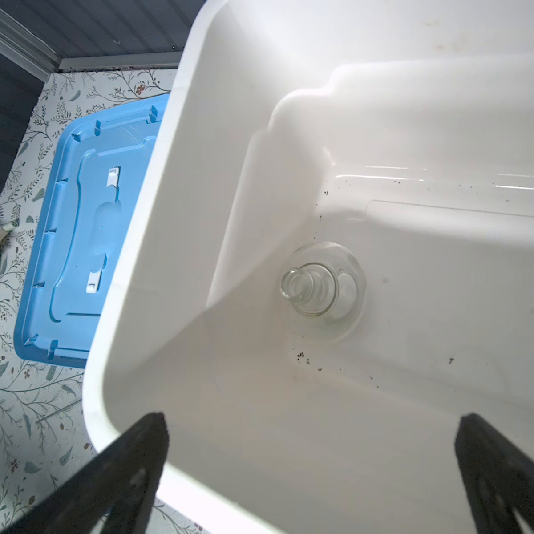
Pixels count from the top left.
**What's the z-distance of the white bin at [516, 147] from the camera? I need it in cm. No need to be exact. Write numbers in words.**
Twenty-two centimetres.

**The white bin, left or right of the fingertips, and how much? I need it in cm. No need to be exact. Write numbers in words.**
Sixteen centimetres right.

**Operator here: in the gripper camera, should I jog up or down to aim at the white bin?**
Up.

